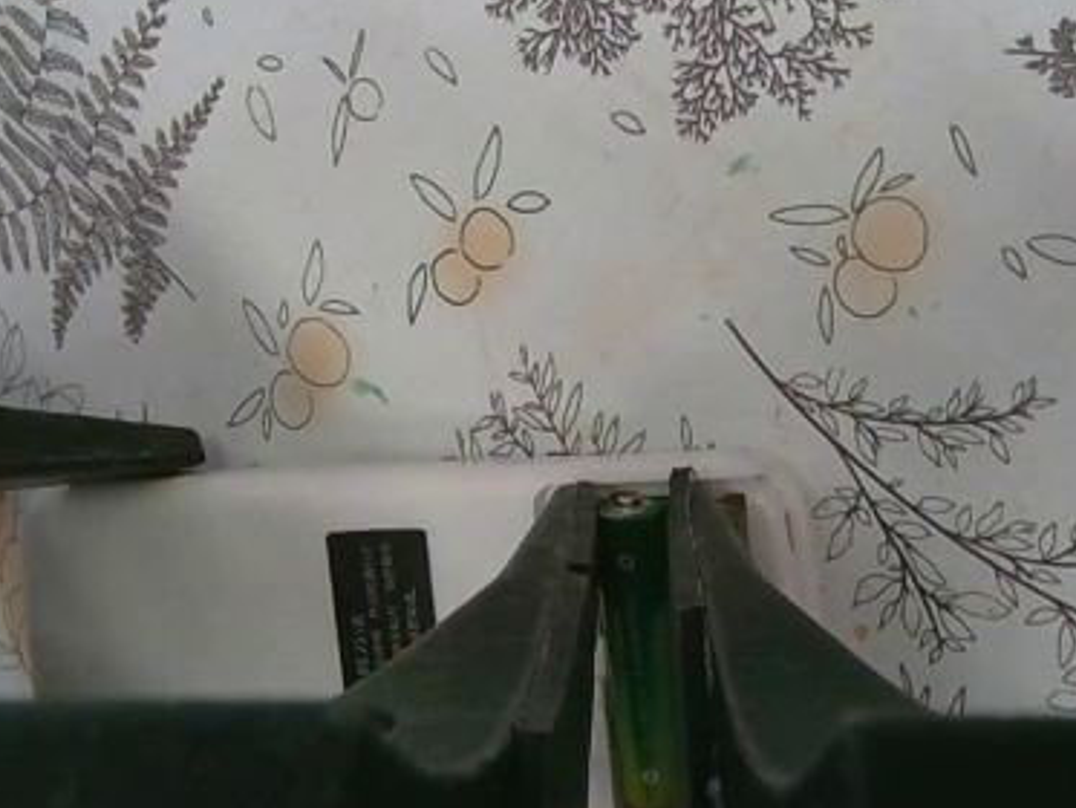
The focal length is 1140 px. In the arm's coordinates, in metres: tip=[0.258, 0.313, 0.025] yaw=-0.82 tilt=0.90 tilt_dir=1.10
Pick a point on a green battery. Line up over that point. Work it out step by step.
Green battery: pixel (630, 523)
Where the gripper would land: (636, 510)
Offset right in the image: about 0.003 m
Offset up in the image: about 0.000 m
Image right, in the arm's axes = (cos(yaw), sin(yaw)) = (cos(-0.82), sin(-0.82)) = (0.682, -0.731)
Image up, in the arm's axes = (-sin(yaw), cos(yaw)) = (0.731, 0.682)
Move = offset right * image right + offset up * image up = 0.003 * (0.682, -0.731) + 0.000 * (0.731, 0.682) = (0.002, -0.002) m
Goal = tip + move = (0.258, 0.313) + (0.002, -0.002) = (0.260, 0.311) m
Length of the move = sqrt(0.002^2 + (-0.002)^2) = 0.003 m
Lined up before the move (within 0.02 m)? 0.003 < 0.02, so yes
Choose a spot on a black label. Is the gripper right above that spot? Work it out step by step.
Black label: pixel (379, 567)
Where the gripper would land: (636, 510)
Offset right in the image: about -0.041 m
Offset up in the image: about -0.012 m
Image right, in the arm's axes = (cos(yaw), sin(yaw)) = (cos(-0.82), sin(-0.82)) = (0.682, -0.731)
Image up, in the arm's axes = (-sin(yaw), cos(yaw)) = (0.731, 0.682)
Move = offset right * image right + offset up * image up = -0.041 * (0.682, -0.731) + (-0.012) * (0.731, 0.682) = (-0.037, 0.022) m
Goal = tip + move = (0.258, 0.313) + (-0.037, 0.022) = (0.221, 0.335) m
Length of the move = sqrt((-0.037)^2 + 0.022^2) = 0.043 m
Lined up (within 0.02 m)? 0.043 >= 0.02, so no
